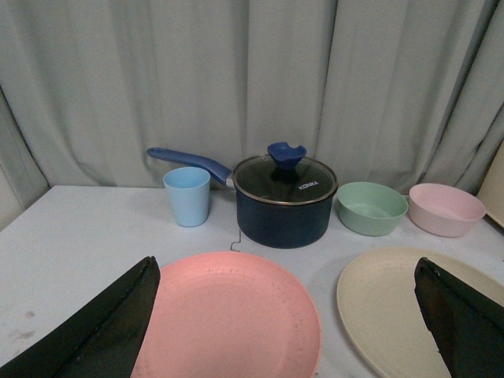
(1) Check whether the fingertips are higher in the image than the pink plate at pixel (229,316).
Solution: yes
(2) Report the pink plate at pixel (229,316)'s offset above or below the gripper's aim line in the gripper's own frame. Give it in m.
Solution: down by 0.254 meters
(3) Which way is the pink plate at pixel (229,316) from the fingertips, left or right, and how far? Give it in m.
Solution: left by 0.036 meters
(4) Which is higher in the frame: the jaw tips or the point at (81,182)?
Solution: the point at (81,182)
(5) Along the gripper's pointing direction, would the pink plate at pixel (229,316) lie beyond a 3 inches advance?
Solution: yes
